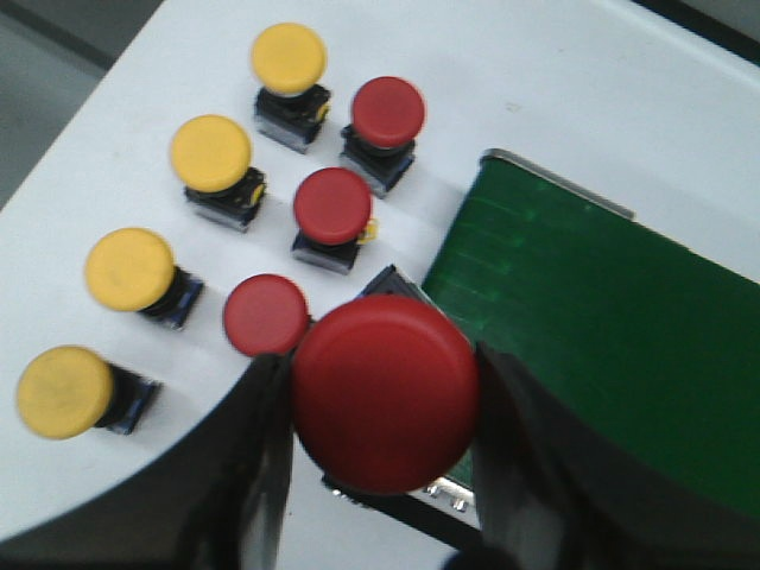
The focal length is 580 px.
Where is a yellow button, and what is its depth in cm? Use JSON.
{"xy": [64, 392], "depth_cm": 24.6}
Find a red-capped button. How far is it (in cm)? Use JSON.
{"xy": [265, 309], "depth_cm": 26.0}
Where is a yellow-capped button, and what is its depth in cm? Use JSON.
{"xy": [289, 54], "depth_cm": 29.2}
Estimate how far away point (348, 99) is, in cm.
37.3
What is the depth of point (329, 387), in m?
0.114
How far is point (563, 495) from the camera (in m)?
0.075
